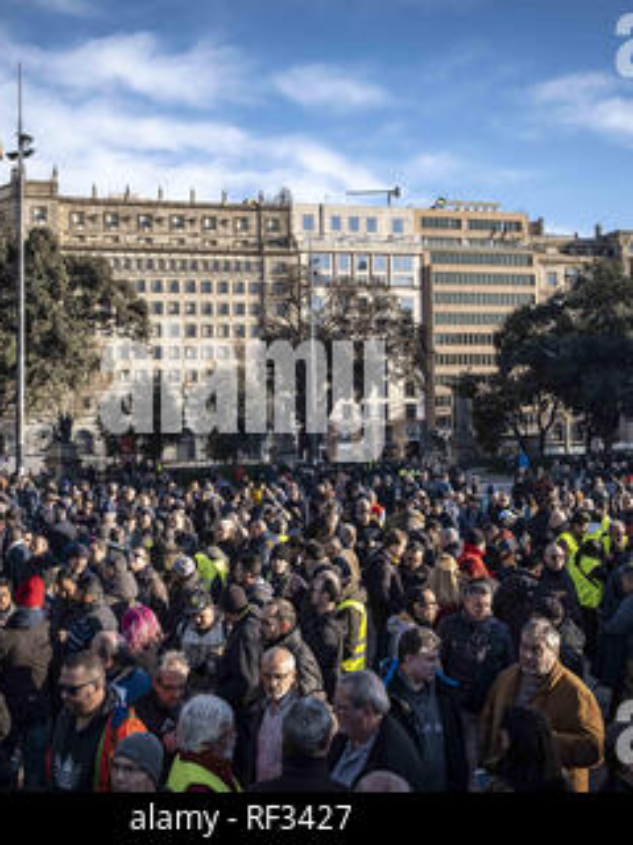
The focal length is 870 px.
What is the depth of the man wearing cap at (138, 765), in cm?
348.2
